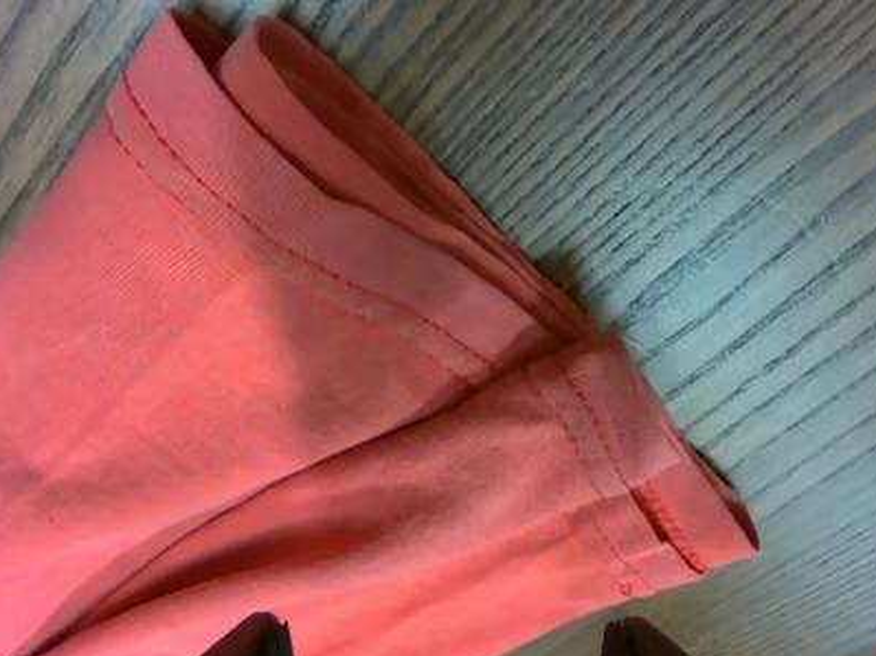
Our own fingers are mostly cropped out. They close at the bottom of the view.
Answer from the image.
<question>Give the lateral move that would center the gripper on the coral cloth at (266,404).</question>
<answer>Left: 37mm.</answer>
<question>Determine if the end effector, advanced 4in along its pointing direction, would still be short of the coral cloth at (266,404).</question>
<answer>Nope.</answer>
